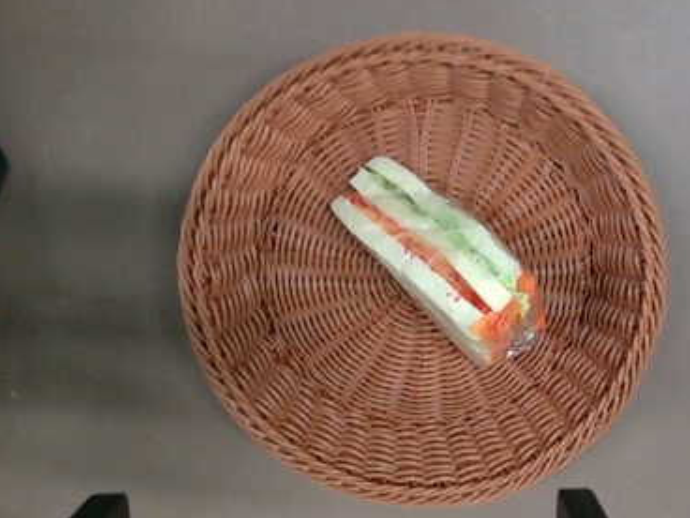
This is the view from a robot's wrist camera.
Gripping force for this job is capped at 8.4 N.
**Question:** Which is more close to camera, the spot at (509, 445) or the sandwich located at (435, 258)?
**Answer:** sandwich located at (435, 258)

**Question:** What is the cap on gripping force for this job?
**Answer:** 8.4 N

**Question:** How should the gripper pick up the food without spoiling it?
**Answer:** Grip it gently across its narrow sides so the soft bread and filling aren't squashed.

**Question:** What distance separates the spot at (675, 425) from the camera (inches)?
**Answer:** 19

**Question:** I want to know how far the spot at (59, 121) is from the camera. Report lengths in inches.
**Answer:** 20

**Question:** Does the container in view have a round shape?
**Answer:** Yes, it's round.

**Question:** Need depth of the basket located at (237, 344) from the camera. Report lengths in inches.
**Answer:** 19

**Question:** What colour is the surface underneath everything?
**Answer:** Grey.

